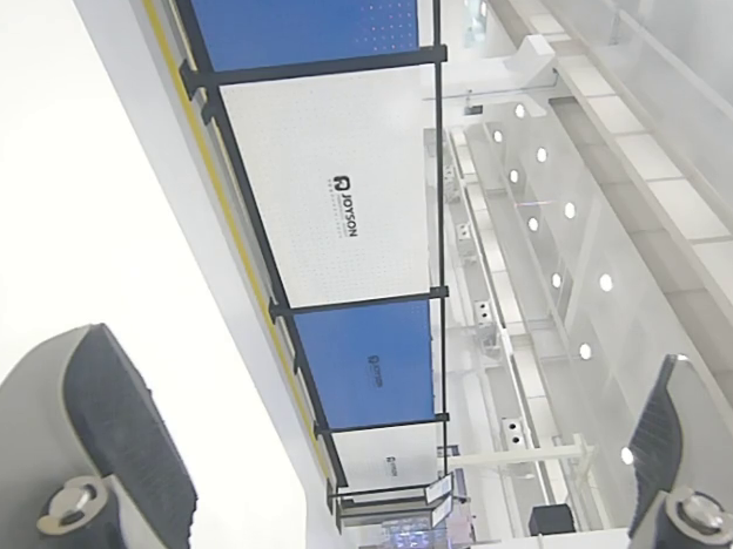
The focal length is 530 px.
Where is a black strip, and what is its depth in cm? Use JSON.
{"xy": [322, 69], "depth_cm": 213.7}
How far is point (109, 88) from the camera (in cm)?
42.9
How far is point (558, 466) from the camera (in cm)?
499.8
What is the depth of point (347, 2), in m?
2.065
